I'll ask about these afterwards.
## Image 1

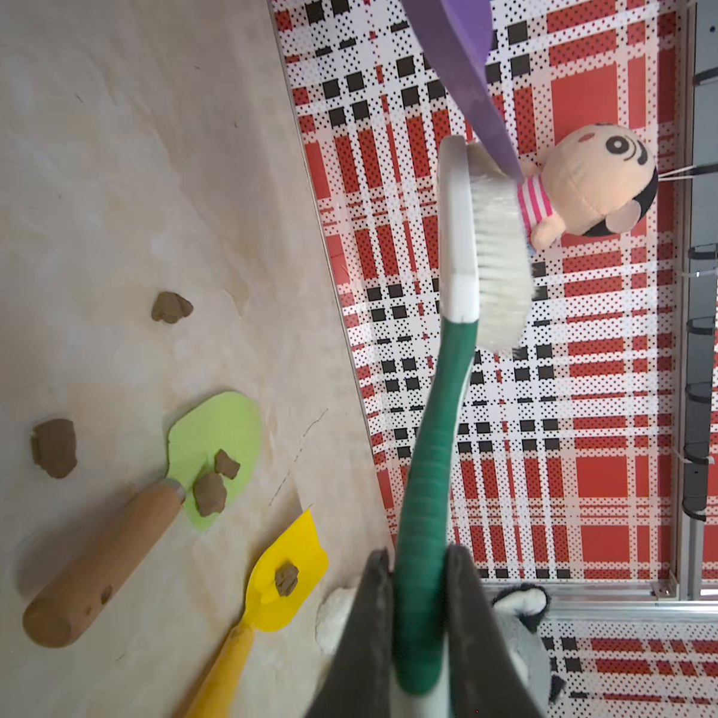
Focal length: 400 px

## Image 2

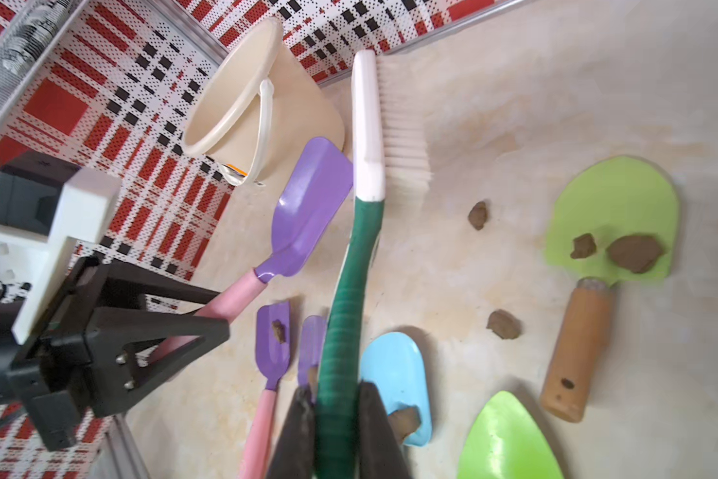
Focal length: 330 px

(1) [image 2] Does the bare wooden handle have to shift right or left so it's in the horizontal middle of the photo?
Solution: left
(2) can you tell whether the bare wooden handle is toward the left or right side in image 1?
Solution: left
